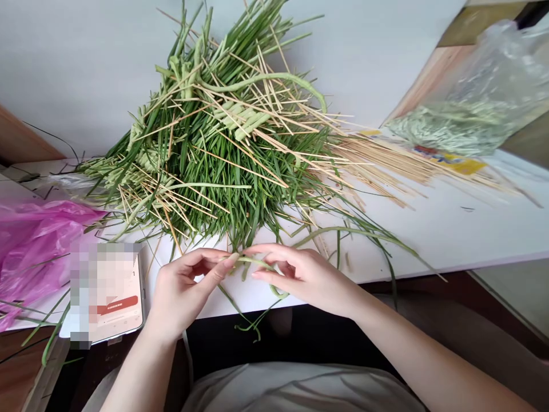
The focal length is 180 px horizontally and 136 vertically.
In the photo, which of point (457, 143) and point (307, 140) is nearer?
point (307, 140)

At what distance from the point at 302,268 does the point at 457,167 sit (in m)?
0.551

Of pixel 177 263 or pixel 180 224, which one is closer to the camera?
pixel 177 263

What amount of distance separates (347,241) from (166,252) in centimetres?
32.9

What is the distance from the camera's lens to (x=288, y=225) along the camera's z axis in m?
0.362

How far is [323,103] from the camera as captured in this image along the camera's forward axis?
0.330 metres

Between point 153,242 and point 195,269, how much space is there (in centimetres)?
14.8

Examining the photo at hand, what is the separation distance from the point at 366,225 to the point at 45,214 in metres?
0.599

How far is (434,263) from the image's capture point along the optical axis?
1.093ft

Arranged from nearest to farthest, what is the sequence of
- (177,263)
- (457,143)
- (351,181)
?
(177,263) < (351,181) < (457,143)

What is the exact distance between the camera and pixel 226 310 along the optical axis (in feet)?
0.821

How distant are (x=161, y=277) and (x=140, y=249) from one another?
0.170 m

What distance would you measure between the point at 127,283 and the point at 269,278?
228mm

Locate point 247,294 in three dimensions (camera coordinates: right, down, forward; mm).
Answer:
(-42, 176, 265)

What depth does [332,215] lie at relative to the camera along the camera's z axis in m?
0.392

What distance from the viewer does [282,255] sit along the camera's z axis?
0.216 meters

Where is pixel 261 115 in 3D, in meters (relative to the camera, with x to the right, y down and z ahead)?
(-0.023, -0.187, 0.290)

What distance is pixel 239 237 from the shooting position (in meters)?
0.330

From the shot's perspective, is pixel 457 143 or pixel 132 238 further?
pixel 457 143

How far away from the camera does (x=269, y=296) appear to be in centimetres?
26.5

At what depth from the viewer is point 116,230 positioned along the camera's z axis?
32.7 cm

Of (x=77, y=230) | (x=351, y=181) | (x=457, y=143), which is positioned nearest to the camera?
(x=77, y=230)

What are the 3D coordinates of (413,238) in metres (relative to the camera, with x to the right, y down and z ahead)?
(0.240, 0.077, 0.367)
